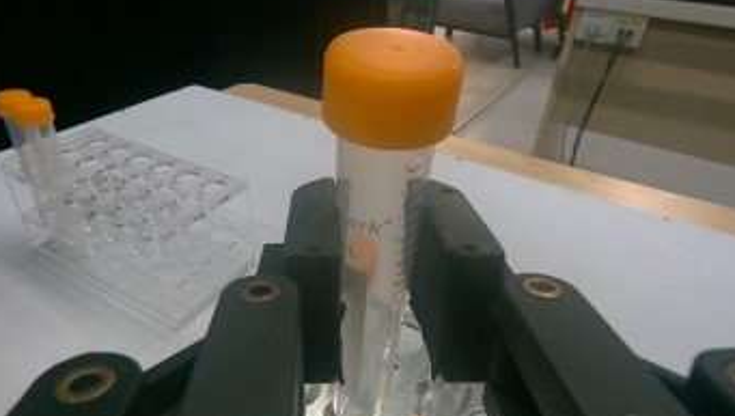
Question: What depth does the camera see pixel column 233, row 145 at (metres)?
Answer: 0.513 metres, roughly.

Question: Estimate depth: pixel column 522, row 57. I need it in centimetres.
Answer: The depth is 377.0 centimetres.

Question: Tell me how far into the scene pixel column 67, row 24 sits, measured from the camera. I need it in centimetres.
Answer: Roughly 84.1 centimetres.

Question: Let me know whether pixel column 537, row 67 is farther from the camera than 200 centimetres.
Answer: yes

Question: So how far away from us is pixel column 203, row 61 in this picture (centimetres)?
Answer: 117.1 centimetres or so.

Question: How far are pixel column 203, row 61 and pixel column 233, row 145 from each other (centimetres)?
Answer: It comes to 77.0 centimetres.

